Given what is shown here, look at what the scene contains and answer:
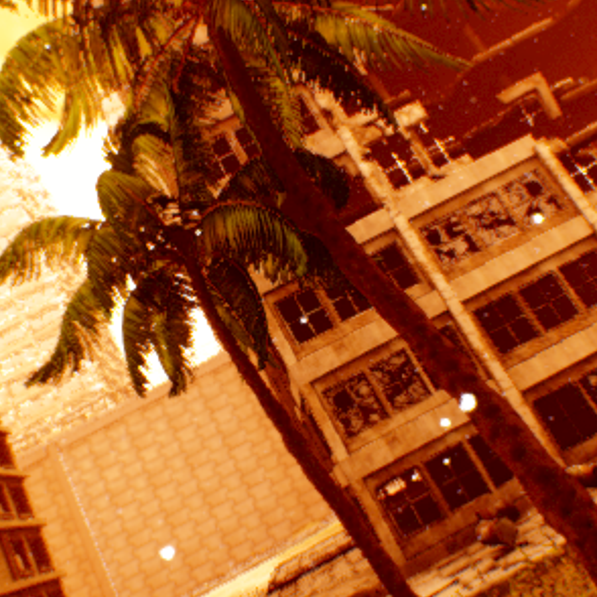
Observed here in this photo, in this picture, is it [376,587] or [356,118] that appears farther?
[356,118]

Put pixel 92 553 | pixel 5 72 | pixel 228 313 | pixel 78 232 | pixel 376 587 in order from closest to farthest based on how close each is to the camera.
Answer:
pixel 5 72, pixel 78 232, pixel 228 313, pixel 376 587, pixel 92 553

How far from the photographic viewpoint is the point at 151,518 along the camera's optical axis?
60.3 m

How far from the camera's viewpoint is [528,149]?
68.5 feet

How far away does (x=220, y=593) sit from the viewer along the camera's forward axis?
143 ft

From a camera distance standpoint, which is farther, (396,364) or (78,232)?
(396,364)

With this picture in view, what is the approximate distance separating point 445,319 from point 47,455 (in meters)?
53.6

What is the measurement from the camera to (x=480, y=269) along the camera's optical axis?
64.7 feet

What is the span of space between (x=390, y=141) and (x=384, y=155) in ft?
3.52

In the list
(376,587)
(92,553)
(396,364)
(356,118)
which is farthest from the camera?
(92,553)

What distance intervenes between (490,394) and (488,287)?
1399 centimetres

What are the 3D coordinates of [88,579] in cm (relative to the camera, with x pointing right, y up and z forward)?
(-1963, -2616, 5872)

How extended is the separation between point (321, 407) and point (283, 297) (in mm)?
3503

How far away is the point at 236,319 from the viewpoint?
9758 millimetres

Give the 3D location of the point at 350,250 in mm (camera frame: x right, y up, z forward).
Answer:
(530, 501, 7002)

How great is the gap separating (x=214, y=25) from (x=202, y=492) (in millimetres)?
57286

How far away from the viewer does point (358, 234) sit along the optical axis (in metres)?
20.1

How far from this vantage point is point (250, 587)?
41563 millimetres

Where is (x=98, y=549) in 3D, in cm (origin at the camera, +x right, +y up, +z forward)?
(-1886, -2355, 5937)

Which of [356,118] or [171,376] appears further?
[356,118]

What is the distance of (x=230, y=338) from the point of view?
27.3ft

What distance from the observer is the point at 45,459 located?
203 ft

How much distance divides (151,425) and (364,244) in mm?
48037
